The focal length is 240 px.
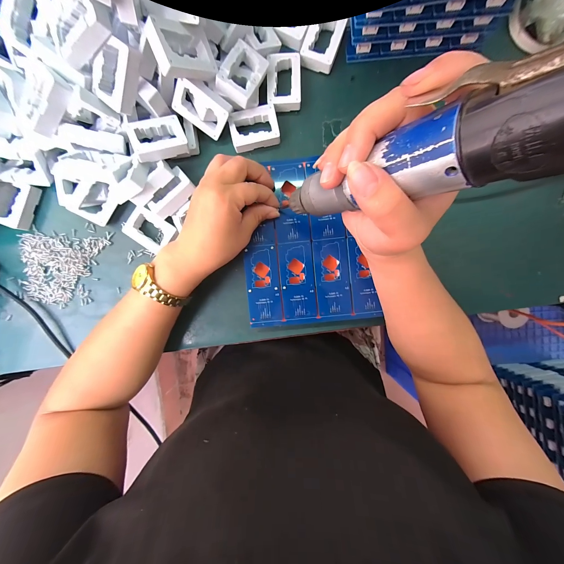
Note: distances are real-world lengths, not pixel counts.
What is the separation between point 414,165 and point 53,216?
40.1 centimetres

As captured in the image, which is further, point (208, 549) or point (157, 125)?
point (157, 125)

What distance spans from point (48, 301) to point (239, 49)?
0.38 meters

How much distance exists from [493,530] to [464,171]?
20.5cm

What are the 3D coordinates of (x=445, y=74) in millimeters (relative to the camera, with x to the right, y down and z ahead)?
(69, -88, 102)

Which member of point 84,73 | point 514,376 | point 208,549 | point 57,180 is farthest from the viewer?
point 514,376

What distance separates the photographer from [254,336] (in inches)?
11.75

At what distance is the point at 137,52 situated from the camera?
22.1 centimetres

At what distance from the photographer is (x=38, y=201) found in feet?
0.99

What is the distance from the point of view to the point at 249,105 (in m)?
0.27

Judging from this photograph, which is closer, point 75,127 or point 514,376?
point 75,127

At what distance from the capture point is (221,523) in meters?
0.13

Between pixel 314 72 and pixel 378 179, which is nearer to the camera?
pixel 378 179

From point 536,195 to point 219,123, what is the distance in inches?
15.59

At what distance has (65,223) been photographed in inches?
11.98

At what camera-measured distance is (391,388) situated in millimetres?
512

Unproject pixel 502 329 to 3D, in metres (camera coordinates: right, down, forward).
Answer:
(0.551, 0.119, 0.600)

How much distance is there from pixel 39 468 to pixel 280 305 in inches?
9.81

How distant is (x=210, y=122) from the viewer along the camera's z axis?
27.4 cm

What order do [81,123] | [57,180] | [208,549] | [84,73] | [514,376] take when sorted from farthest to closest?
[514,376], [57,180], [81,123], [84,73], [208,549]

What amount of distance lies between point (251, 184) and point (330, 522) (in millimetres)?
256

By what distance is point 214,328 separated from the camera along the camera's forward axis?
30.5 centimetres

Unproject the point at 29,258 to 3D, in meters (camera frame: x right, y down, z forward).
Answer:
(-0.320, -0.029, 0.305)
